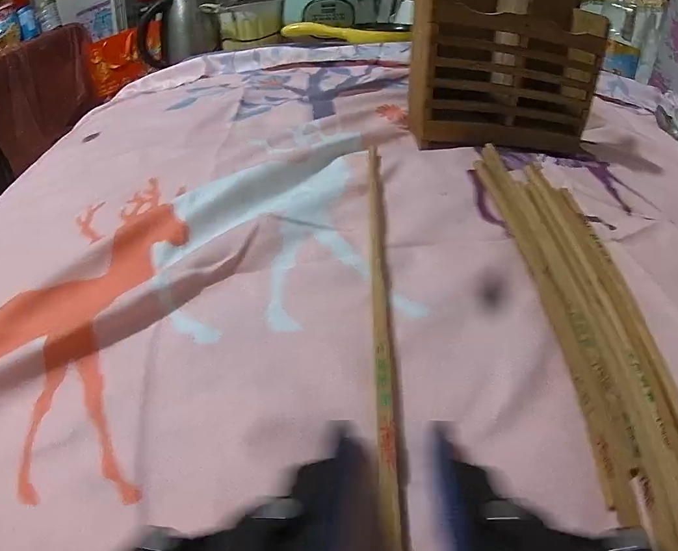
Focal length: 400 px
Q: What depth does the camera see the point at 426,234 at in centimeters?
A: Approx. 20.3 centimeters.
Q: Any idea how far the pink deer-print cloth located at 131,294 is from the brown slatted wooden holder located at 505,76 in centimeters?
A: Approx. 28.0 centimeters.
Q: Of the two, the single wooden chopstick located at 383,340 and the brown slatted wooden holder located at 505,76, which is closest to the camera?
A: The single wooden chopstick.
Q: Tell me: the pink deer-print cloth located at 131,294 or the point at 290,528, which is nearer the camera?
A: The point at 290,528.
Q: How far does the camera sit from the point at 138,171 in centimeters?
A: Approx. 28.5 centimeters.
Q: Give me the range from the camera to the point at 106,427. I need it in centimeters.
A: Approx. 12.5 centimeters.
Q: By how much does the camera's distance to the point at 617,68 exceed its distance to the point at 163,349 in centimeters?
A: Approx. 45.4 centimeters.
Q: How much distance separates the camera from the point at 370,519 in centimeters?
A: Approx. 10.0 centimeters.
